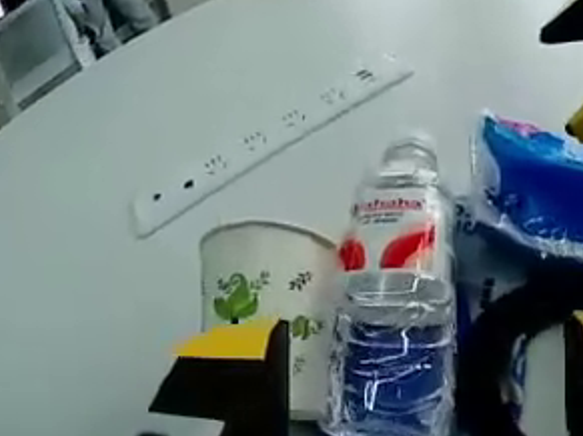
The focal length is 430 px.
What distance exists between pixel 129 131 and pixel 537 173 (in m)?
0.45

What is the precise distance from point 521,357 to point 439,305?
2.32 inches

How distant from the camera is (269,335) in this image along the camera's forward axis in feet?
0.35

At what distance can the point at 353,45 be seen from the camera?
0.45m

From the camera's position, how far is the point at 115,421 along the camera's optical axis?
0.24 m

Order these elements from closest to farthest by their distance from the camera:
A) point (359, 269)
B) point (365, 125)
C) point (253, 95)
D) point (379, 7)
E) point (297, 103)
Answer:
point (359, 269) → point (365, 125) → point (297, 103) → point (253, 95) → point (379, 7)

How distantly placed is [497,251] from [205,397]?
0.602ft

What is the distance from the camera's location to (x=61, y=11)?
5.334 feet

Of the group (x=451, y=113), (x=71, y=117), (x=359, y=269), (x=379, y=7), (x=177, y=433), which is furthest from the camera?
(x=71, y=117)

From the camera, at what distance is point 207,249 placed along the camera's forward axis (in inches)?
7.99

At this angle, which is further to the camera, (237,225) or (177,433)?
(237,225)

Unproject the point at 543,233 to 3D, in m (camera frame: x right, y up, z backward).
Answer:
(0.128, -0.012, -0.192)

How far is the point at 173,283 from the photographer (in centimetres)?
29.8

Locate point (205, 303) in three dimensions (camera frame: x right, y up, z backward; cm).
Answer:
(-4.1, -3.9, -19.1)

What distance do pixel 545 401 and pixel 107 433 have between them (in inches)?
10.00

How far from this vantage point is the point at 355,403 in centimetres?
16.6

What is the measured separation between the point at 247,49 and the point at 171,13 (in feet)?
8.21

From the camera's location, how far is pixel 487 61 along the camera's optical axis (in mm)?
353

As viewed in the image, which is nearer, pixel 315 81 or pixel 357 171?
pixel 357 171

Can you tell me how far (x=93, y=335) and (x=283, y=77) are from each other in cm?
32.4

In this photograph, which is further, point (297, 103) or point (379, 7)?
point (379, 7)

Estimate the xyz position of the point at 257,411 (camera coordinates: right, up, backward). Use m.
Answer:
(-0.009, -0.040, -0.083)

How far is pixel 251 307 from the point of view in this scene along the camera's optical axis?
177 mm
